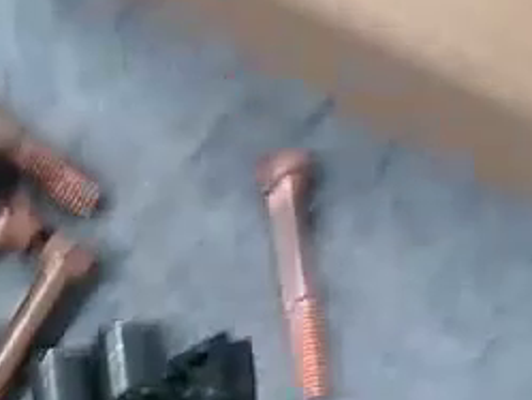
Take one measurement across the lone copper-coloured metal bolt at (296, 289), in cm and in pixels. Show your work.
Real size ≈ 7.1 cm
Edges: (284, 150), (306, 398)
Apparent size = √((306 − 284)² + (398 − 150)²) = 249 px
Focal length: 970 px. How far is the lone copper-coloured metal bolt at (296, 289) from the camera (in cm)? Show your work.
Distance from the camera = focal length × real size / apparent size = 970 × 7.1 / 249 = 27.7 cm
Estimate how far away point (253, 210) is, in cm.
28.7
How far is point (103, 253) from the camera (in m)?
0.282
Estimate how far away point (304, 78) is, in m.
0.290
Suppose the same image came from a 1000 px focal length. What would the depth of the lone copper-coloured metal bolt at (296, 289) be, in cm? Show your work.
Distance from the camera = focal length × real size / apparent size = 1000 × 7.1 / 249 = 28.5 cm
